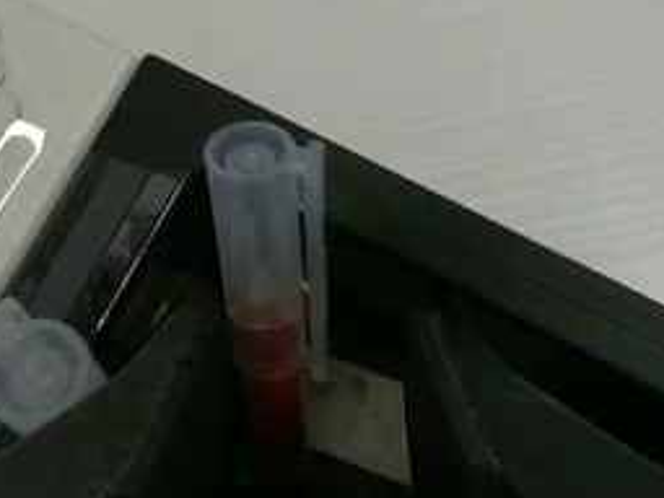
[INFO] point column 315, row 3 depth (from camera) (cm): 28.0
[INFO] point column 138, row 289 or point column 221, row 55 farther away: point column 221, row 55
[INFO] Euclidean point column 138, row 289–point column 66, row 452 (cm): 5.2
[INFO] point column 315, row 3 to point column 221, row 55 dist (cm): 3.0
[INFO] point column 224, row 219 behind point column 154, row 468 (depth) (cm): 3.1
